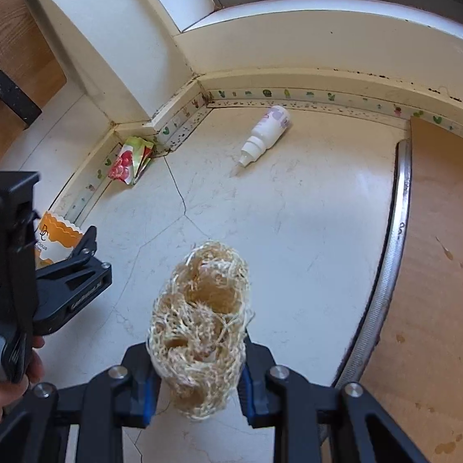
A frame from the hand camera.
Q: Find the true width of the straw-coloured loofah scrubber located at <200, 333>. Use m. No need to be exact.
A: ~0.04 meters
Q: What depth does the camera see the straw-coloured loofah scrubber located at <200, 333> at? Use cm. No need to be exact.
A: ~9 centimeters
